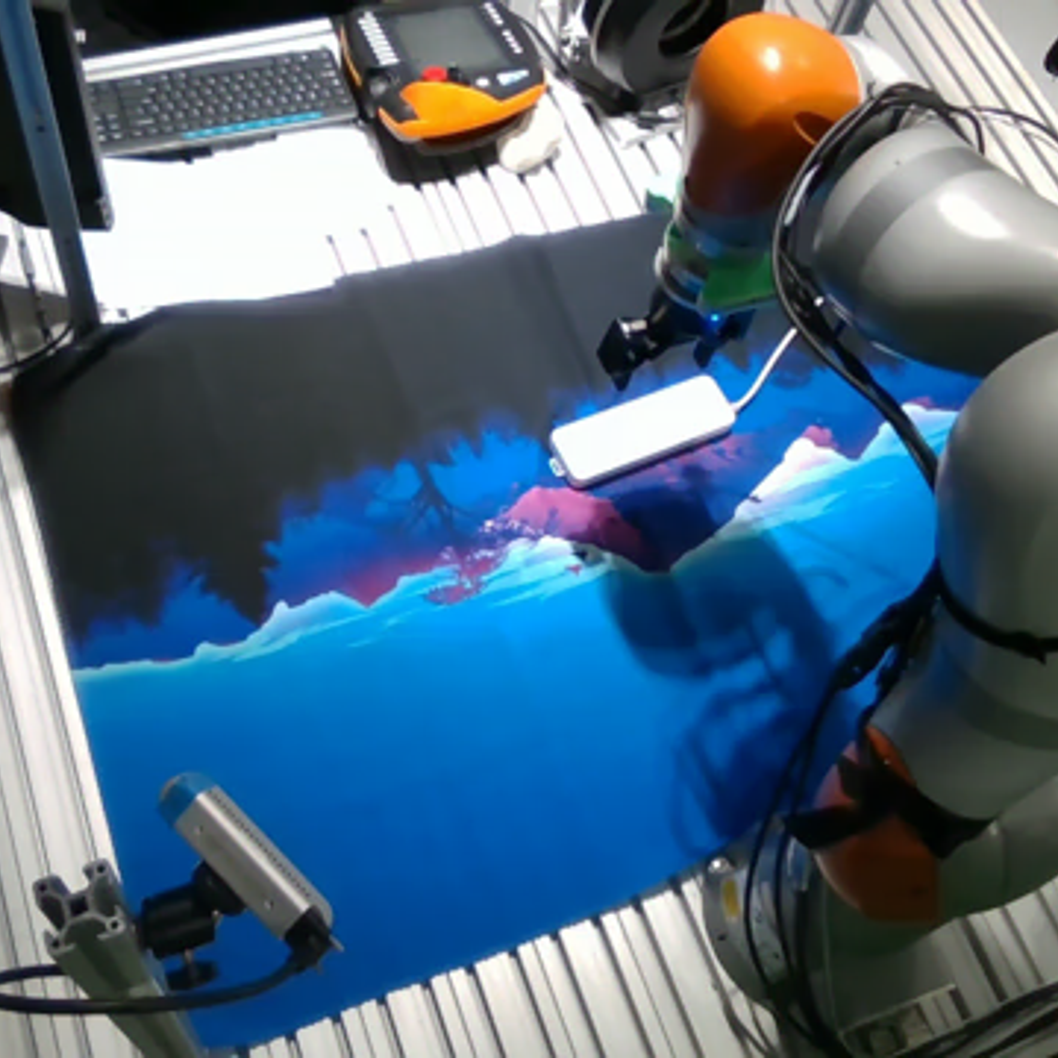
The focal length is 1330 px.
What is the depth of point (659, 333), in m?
1.249
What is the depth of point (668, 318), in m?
1.219
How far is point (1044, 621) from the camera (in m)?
0.777
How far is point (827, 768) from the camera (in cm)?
99.5
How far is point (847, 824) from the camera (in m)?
0.963
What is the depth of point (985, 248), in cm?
81.8
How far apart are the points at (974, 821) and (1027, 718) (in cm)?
9.8
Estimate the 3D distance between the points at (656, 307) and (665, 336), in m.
0.041
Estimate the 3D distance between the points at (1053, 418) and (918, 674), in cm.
26.7
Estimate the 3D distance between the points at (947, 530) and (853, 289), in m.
0.186
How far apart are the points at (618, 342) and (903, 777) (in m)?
0.498
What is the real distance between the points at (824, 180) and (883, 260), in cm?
18.9
